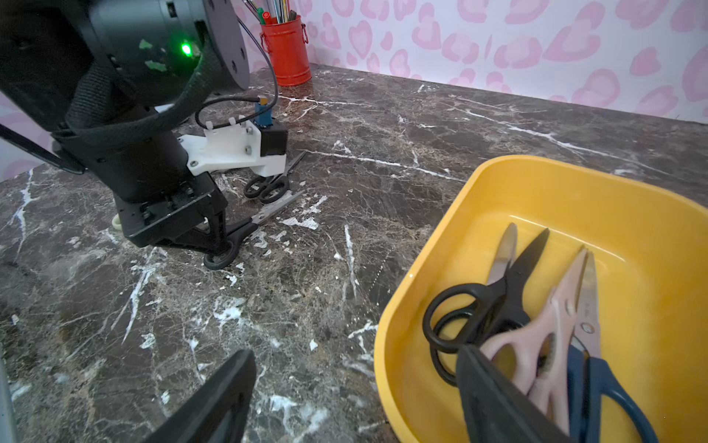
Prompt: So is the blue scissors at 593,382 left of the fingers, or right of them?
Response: Confirmed: right.

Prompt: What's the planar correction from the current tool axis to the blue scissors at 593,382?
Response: Move the gripper 6.1 in right and 2.7 in down.

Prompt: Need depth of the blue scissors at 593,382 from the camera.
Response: It's roughly 6.2 in from the lens.

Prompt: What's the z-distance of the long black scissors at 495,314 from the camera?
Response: It's about 7.2 in away.

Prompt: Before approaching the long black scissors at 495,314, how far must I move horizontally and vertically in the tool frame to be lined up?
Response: It's 4.1 in right and 2.0 in down.

